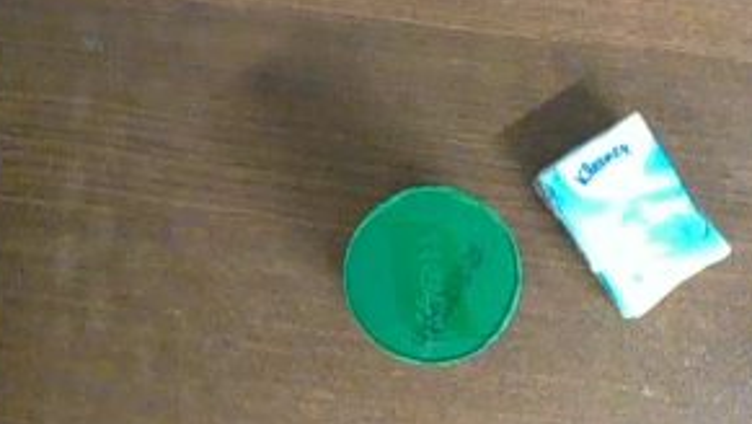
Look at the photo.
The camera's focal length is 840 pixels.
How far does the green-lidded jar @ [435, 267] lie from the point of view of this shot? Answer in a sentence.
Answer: The range from the camera to the green-lidded jar @ [435, 267] is 31.1cm.
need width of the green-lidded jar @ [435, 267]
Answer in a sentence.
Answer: Measured across, the green-lidded jar @ [435, 267] comes to 6.5cm.
